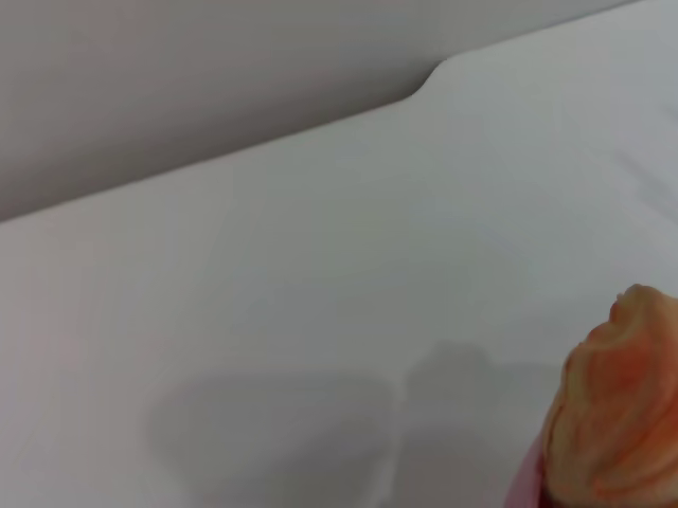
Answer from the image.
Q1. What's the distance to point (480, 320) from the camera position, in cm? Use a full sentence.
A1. Along the camera's viewing axis, point (480, 320) is 31.5 cm out.

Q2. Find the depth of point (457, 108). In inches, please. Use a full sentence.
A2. The camera is separated from point (457, 108) by 16.2 in.

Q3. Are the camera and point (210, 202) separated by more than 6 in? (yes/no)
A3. Yes

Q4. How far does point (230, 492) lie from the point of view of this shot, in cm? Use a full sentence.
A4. From the lens, point (230, 492) is about 25.6 cm away.

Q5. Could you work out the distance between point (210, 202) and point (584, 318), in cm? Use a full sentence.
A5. Point (210, 202) and point (584, 318) are 20.1 cm apart.

